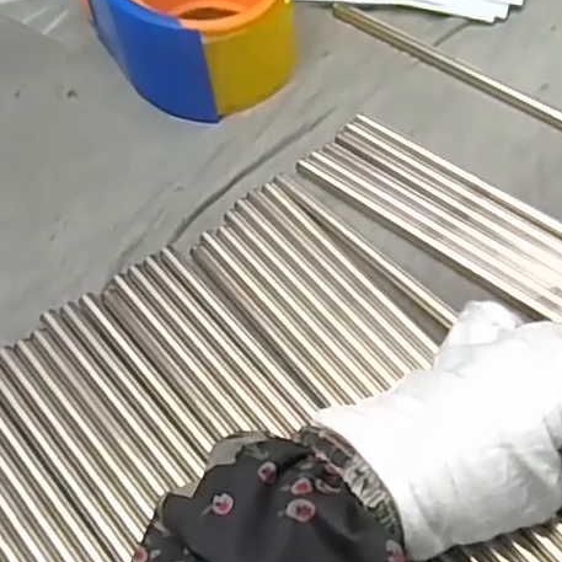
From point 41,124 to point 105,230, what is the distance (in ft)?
0.294

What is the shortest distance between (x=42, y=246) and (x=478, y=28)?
262 millimetres

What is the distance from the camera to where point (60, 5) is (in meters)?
0.491

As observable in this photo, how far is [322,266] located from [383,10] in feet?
0.591

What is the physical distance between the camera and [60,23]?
1.578 ft

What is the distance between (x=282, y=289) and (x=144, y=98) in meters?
0.151

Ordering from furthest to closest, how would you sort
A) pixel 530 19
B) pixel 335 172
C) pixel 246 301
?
pixel 530 19, pixel 335 172, pixel 246 301

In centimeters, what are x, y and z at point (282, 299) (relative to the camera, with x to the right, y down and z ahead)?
(0.1, 0.9, 33.9)

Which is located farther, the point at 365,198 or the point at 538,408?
the point at 365,198

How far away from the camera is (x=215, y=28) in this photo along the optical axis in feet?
1.239

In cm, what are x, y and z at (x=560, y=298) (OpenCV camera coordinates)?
(12.2, 0.7, 31.8)

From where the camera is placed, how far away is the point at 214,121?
41.2cm

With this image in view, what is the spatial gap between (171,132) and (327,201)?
98mm

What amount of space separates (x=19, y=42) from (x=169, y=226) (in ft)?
0.582

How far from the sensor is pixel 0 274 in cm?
36.8

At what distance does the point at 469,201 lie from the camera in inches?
14.10

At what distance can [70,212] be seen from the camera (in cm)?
38.3

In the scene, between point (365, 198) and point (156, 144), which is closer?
point (365, 198)

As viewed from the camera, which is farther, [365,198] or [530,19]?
[530,19]

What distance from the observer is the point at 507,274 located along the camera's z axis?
1.086ft

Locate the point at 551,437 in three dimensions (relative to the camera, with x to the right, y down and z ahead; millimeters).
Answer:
(87, 50, 231)

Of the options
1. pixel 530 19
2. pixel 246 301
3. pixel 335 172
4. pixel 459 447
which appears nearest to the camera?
pixel 459 447

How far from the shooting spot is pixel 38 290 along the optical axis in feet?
1.184
